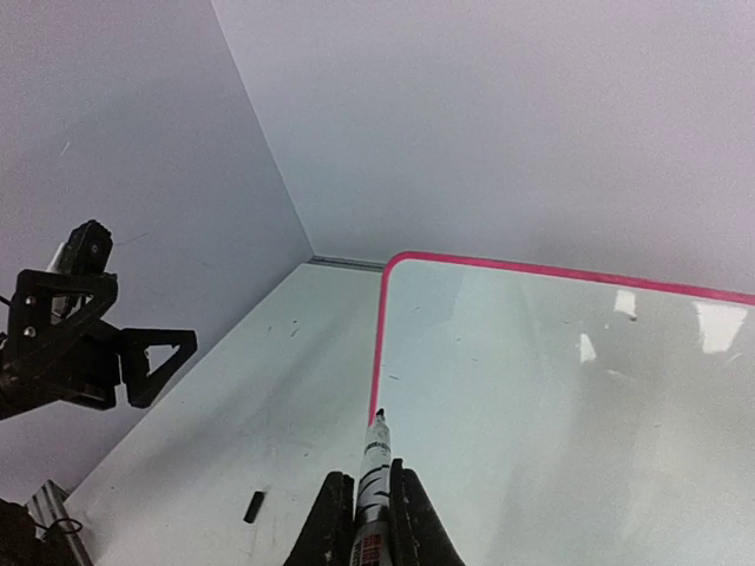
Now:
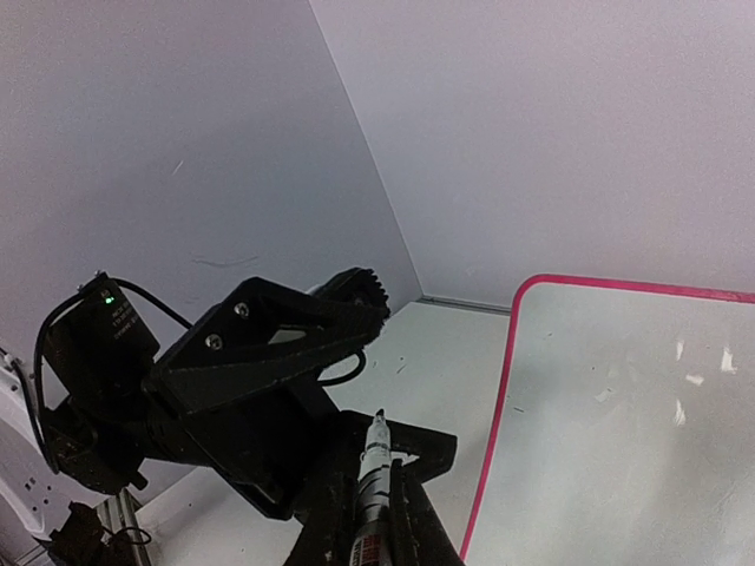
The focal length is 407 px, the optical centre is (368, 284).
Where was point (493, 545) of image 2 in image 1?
hidden
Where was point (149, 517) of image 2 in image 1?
[77, 505]
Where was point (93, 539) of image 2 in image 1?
[29, 537]
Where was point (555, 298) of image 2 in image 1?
[420, 274]
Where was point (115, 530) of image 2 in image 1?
[47, 524]
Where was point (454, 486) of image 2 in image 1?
[352, 445]
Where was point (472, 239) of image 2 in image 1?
[359, 201]
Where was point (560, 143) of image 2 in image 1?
[444, 108]
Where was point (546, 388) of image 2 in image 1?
[417, 358]
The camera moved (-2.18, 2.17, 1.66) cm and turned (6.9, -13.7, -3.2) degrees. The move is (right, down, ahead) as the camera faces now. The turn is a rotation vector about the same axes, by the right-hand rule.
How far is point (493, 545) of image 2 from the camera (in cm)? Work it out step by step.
Same point in image 1: hidden, so can't triangulate
Estimated depth: about 26.7 cm
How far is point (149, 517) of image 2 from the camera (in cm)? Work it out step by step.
Same point in image 1: (77, 505)
Lens distortion: too large to triangulate
Estimated depth: about 52.3 cm
